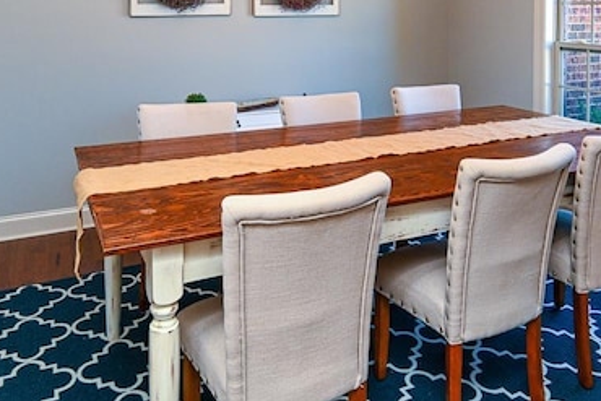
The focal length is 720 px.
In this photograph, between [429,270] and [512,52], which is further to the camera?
[512,52]

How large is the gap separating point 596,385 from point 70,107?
3.25 metres

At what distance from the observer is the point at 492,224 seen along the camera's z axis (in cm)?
208

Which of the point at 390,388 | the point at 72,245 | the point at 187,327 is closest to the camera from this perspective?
the point at 187,327

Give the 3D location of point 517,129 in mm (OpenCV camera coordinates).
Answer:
(967, -318, 3129)

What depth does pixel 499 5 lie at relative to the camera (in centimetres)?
477

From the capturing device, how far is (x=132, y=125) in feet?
14.7

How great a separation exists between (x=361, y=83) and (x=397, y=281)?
294 cm

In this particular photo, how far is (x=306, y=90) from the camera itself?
4.97m

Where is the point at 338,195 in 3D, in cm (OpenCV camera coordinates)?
(9, -1, 168)

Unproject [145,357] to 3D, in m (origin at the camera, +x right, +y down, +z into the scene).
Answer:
(-0.59, 0.60, 2.85)

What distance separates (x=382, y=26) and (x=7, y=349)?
335cm

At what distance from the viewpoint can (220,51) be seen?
4.62m

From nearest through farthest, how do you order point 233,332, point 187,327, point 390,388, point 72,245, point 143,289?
point 233,332 < point 187,327 < point 390,388 < point 143,289 < point 72,245

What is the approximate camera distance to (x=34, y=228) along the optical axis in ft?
14.5

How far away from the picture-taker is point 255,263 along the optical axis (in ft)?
5.51

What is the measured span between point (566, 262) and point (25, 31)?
127 inches

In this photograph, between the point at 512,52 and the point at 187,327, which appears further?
the point at 512,52

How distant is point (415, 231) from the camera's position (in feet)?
7.35

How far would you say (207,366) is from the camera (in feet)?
6.32

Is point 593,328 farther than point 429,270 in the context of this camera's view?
Yes

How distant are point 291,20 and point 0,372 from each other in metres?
2.93

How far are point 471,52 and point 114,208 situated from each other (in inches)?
147
